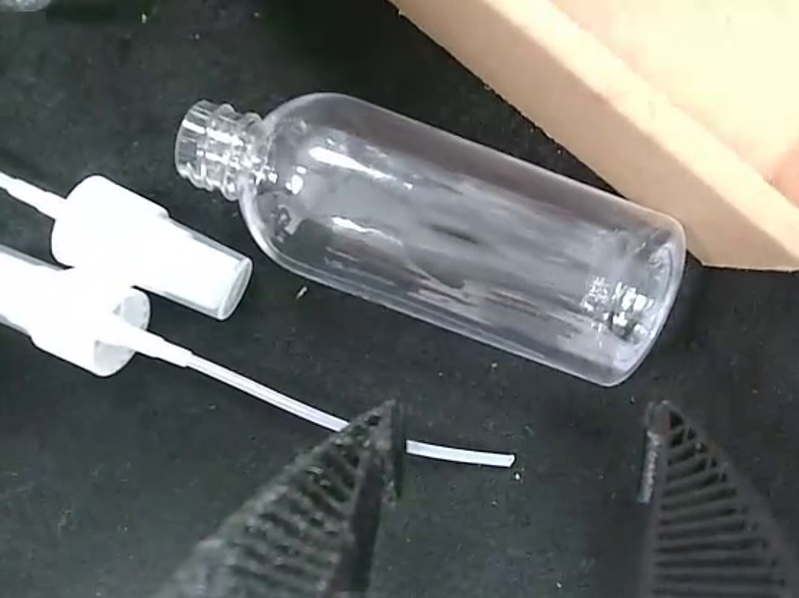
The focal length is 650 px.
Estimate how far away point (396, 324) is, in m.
0.171
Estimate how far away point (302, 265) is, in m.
0.147
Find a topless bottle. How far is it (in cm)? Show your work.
Location: (450, 233)
Endpoints: (178, 131), (669, 315)
Apparent span = sqrt((669 - 178)**2 + (315 - 131)**2) = 524 px
True span ~ 11.3 cm
Distance from the camera = focal length * true span / apparent span = 650 * 11.3 / 524 = 14.0 cm
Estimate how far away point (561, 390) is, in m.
0.174
